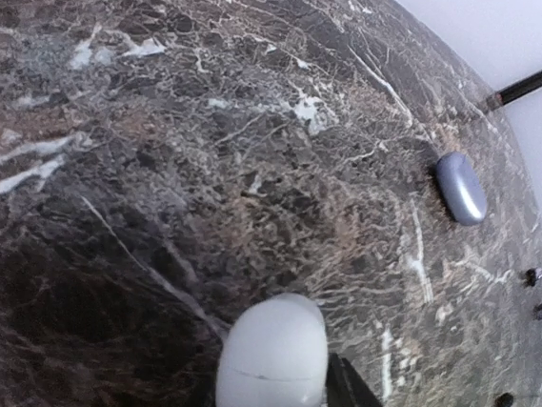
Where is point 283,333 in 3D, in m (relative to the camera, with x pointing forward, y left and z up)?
(0.068, -0.003, -0.028)

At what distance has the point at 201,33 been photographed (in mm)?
146

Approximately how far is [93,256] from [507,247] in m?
0.42

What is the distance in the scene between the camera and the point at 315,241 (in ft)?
0.48

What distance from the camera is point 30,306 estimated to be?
7.6cm

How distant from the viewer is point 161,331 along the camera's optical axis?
0.10 m

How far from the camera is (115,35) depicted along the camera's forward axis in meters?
0.12

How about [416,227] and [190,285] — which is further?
[416,227]

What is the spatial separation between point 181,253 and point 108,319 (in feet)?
0.11

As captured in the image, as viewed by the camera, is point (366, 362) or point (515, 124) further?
point (515, 124)

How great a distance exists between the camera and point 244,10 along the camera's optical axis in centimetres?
17.1

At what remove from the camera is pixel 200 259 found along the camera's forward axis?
11.4 cm

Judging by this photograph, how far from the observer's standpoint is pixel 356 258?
0.16 metres

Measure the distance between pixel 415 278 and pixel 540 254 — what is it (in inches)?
20.29

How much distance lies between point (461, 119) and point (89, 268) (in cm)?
40.5

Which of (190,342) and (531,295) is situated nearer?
(190,342)

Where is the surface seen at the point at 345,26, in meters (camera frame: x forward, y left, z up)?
(0.237, -0.061, 0.145)
